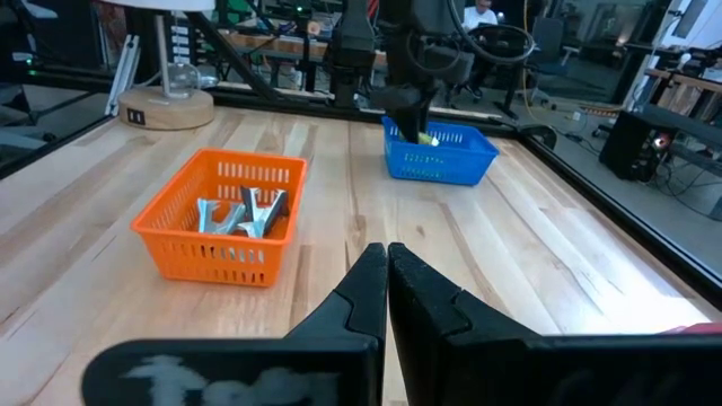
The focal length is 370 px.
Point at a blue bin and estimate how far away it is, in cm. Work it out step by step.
Pixel: (455, 162)
Endpoints: (385, 146), (493, 159)
Span in the image = sqrt((493 - 385)**2 + (159 - 146)**2) = 109 px
True span ~ 14.6 cm
Distance = focal length * true span / span in the image = 370 * 14.6 / 109 = 49.6 cm
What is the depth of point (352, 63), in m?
0.663
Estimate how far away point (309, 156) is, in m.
0.546
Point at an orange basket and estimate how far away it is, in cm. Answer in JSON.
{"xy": [237, 259], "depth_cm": 28.2}
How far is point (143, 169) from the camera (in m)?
0.442
